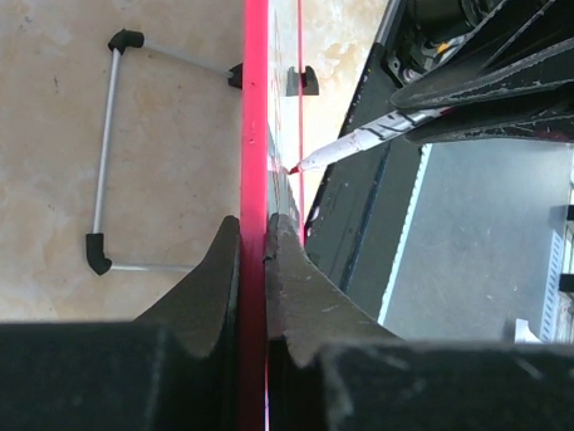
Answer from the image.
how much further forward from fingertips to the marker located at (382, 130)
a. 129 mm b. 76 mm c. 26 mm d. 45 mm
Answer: b. 76 mm
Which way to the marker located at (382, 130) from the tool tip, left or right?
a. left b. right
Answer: b. right
